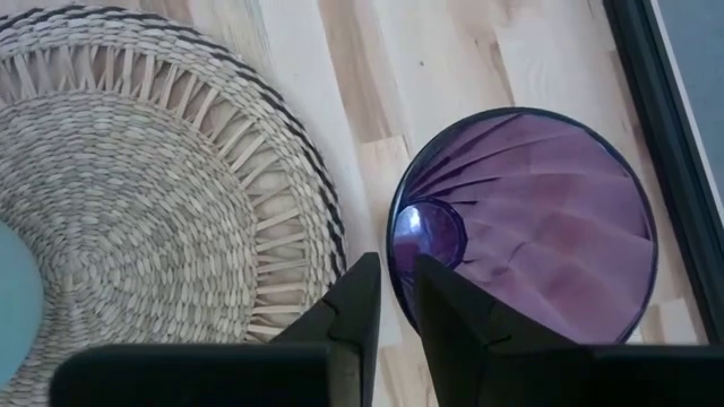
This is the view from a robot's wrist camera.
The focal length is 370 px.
(1) I want to know how far the surface at (44,304) is from the camera. Use cm.
Solution: 25
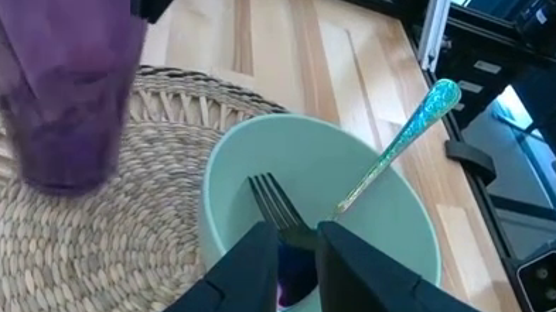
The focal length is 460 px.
(2) I want to know how far the surface at (150,174) is from the camera. Use cm.
Solution: 33
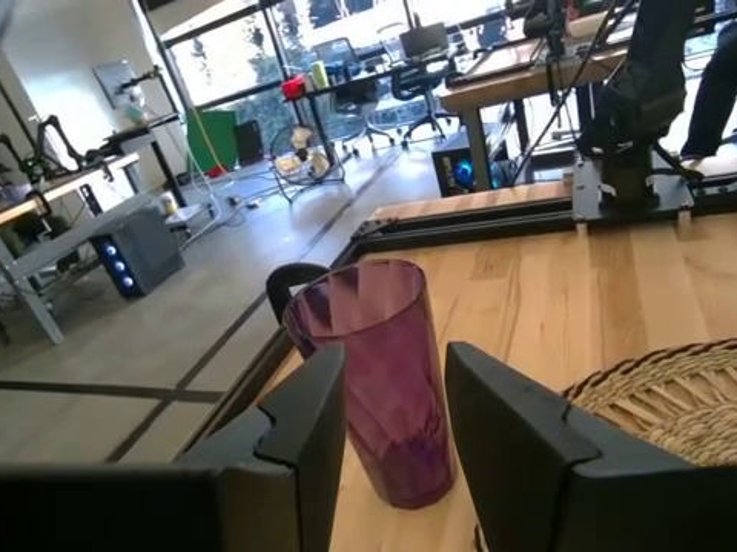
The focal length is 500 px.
(3) I want to know how far the surface at (556,310) is from the camera. Use cm.
Solution: 50
